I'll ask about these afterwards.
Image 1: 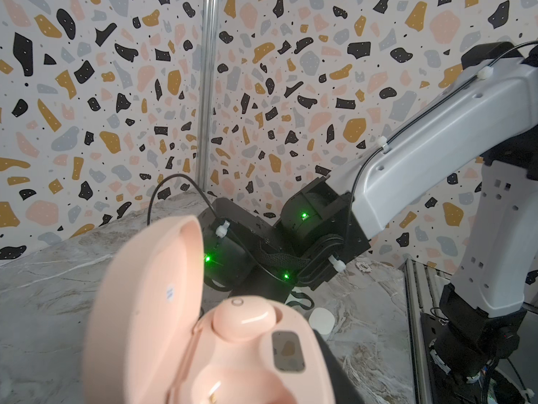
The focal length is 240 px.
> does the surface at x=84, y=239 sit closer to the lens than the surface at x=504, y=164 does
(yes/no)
no
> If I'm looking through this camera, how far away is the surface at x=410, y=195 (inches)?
9 inches.
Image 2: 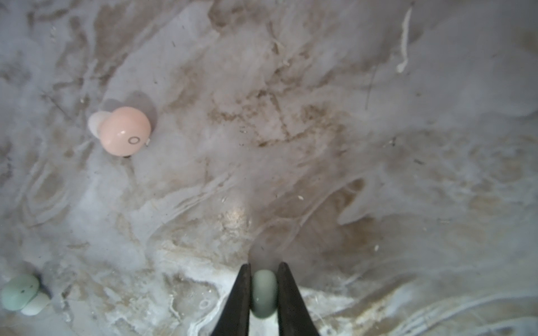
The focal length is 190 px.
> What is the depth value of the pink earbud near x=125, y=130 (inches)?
Its depth is about 3 inches.
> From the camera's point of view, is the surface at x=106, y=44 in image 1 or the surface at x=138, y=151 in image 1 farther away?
That's the surface at x=138, y=151 in image 1.
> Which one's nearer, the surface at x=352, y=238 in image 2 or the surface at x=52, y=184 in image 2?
The closer one is the surface at x=352, y=238 in image 2.
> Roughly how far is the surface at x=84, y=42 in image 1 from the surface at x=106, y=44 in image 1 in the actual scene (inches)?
Around 2 inches, point to point.
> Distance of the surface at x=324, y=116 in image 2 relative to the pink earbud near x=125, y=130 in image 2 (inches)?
It comes to 3 inches.
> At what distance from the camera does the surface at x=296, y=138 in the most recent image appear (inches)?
About 3 inches from the camera.
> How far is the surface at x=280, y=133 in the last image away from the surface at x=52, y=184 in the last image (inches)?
5 inches
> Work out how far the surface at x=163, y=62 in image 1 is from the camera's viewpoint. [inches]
I'd estimate 26 inches.
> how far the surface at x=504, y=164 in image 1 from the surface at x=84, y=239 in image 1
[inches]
Straight line: 29 inches.
